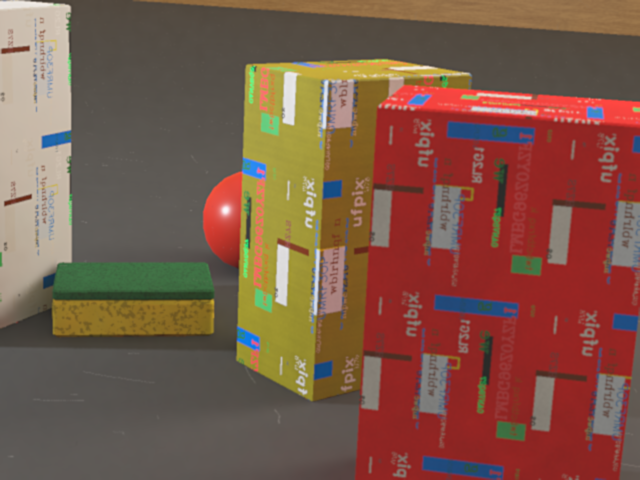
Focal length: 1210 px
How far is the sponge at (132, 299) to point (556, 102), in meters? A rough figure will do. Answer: 0.29 m
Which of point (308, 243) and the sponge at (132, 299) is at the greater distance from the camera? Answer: The sponge at (132, 299)
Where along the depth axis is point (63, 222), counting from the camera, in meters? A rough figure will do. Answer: 0.70 m
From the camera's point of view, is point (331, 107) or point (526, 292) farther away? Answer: Point (331, 107)
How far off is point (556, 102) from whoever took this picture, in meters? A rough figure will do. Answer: 0.46 m
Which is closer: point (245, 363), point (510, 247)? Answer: Point (510, 247)
